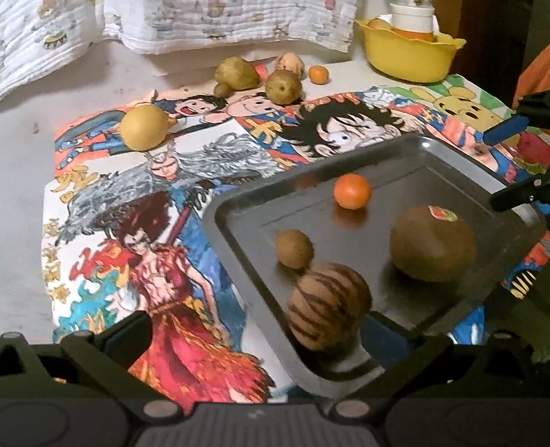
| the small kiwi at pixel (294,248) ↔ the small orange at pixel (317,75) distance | 39.0 cm |
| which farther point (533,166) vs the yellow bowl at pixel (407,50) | the yellow bowl at pixel (407,50) |
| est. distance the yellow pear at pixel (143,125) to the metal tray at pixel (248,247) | 20.5 cm |
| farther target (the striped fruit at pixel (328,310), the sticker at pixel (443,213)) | the sticker |
